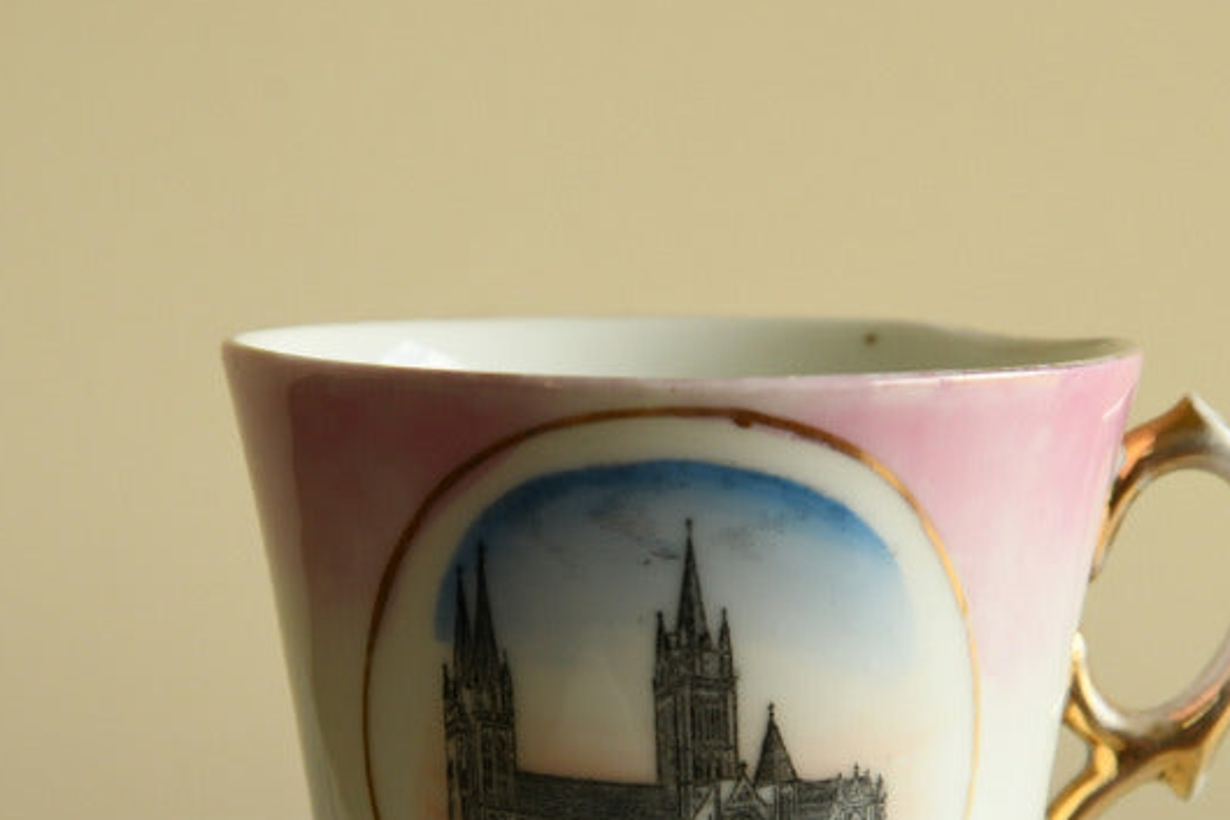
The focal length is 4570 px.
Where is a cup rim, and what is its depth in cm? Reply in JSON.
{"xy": [670, 351], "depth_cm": 43.5}
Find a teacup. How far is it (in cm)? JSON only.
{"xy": [708, 705], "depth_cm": 37.1}
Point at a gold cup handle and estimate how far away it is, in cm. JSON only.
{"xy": [1228, 670], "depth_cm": 41.2}
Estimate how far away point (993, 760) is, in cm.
38.7
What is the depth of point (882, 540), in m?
0.374
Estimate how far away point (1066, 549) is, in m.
0.389
